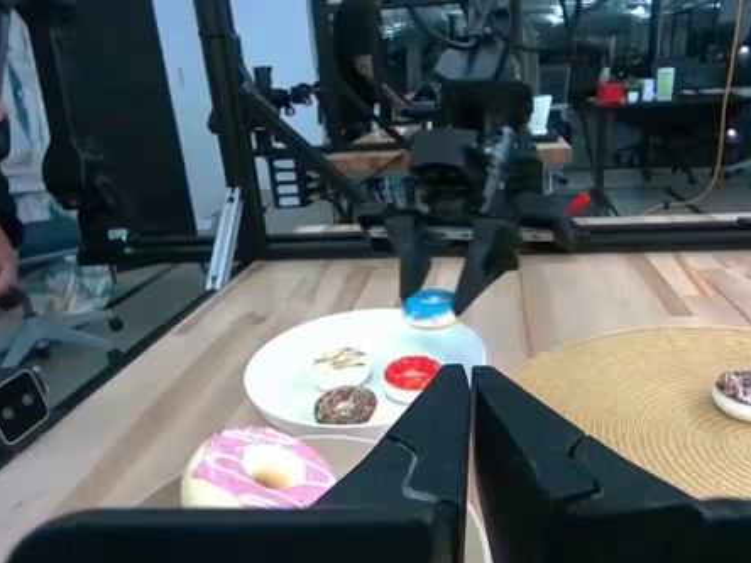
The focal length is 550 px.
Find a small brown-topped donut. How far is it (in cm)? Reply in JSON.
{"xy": [347, 404], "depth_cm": 39.7}
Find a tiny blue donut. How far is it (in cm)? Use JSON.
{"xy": [430, 305], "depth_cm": 42.5}
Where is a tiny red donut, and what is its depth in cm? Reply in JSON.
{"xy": [411, 371], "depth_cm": 43.2}
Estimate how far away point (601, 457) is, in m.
0.068
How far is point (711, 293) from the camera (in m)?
0.590
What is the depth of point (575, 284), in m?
0.641
